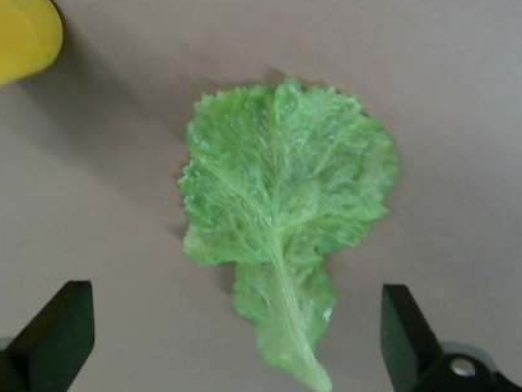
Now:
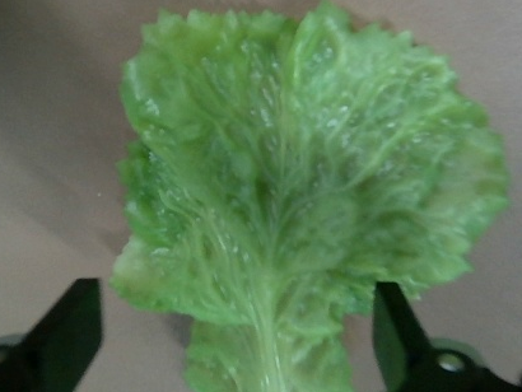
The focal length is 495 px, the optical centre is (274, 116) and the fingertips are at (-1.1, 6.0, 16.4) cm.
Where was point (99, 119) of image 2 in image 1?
[164, 156]
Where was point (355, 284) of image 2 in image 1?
[328, 233]
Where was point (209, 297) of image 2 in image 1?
[245, 248]
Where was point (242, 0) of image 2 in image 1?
[242, 79]
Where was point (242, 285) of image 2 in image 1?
[262, 239]
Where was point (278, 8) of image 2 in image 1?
[262, 82]
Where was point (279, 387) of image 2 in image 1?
[291, 297]
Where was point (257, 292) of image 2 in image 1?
[272, 241]
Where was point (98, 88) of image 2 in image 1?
[162, 138]
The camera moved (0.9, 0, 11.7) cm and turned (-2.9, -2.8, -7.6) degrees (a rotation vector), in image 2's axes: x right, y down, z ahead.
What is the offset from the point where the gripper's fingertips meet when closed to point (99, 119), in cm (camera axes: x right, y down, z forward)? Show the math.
Match in image 1: (164, 156)
Lens distortion: small
Without the rotation = (164, 156) rotated by (2.9, 2.8, 7.6) degrees = (187, 118)
Disparity in x = 187 − 99 = 88 px
Pixels from centre = 187 − 274 = -87 px
Depth = (focal length × move right − pixels from centre × move ahead) ÷ disparity = (495 × 0.9 − (-87) × 11.7) ÷ 88 = (445.5 − (-1017.9)) ÷ 88 = 1463.4 ÷ 88 = 16.6 cm
Right of the camera = (x − centre x) × depth ÷ focal length = (99 − 274) × 16.6 ÷ 495 = -5.9 cm
Down from the camera = (y − centre y) × depth ÷ focal length = (119 − 116) × 16.6 ÷ 495 = 0.1 cm
From the fingertips = (right, down, depth) − fingertips = (-5.9, 0.1, 16.6) − (-1.1, 6.0, 16.4) = (-4.8, -5.9, 0.2) cm
Between the fingers? no
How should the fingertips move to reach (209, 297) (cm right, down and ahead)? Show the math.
Match in image 1: (245, 248)
Lens distortion: small
Without the rotation = (245, 248) rotated by (2.9, 2.8, 7.6) degrees = (254, 218)
Disparity in y = 218 − 297 = -79 px
Pixels from centre = 218 − 116 = 102 px
Depth = (focal length × move down − pixels from centre × move ahead) ÷ disparity = (495 × 0 − 102 × 11.7) ÷ (-79) = (0 − 1193.4) ÷ (-79) = -1193.4 ÷ (-79) = 15.1 cm
Right of the camera = (x − centre x) × depth ÷ focal length = (209 − 274) × 15.1 ÷ 495 = -2.0 cm
Down from the camera = (y − centre y) × depth ÷ focal length = (297 − 116) × 15.1 ÷ 495 = 5.5 cm
From the fingertips = (right, down, depth) − fingertips = (-2.0, 5.5, 15.1) − (-1.1, 6.0, 16.4) = (-0.9, -0.5, -1.3) cm
Between the fingers? yes
